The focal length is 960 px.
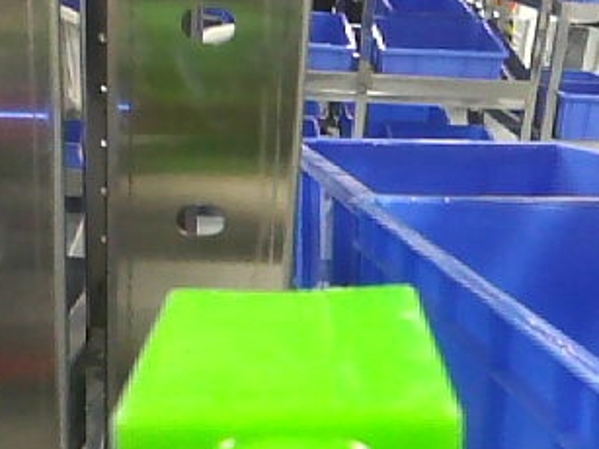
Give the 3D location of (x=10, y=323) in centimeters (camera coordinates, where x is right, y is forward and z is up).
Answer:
(-7.3, 24.3, -2.5)

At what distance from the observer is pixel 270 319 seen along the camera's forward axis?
11.0 centimetres

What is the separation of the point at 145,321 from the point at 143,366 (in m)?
0.17

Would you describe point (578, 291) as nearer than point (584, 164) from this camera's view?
Yes

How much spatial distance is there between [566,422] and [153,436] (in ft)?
0.85

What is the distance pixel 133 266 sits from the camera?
251 millimetres

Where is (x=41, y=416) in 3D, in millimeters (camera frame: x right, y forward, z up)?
(-68, 251, -51)

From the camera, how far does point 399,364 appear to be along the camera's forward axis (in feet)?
0.32

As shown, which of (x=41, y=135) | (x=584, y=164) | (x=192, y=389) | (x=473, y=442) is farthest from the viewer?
(x=584, y=164)

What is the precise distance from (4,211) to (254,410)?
161 mm

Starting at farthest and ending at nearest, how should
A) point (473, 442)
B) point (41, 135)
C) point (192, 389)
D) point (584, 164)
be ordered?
point (584, 164)
point (473, 442)
point (41, 135)
point (192, 389)

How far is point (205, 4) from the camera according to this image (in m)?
0.23

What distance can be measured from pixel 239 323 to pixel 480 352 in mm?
307

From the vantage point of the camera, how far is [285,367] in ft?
0.32

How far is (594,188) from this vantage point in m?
0.99

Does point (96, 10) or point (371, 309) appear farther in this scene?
point (96, 10)

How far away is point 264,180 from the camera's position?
249 millimetres

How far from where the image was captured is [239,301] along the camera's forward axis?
11.7 cm

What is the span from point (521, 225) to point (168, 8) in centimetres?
44.2

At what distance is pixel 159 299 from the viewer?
25.5 cm

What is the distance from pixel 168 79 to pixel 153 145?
0.056ft

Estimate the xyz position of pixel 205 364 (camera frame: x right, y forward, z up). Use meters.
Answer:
(-0.010, 0.098, -0.014)

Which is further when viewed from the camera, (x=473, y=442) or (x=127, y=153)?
(x=473, y=442)
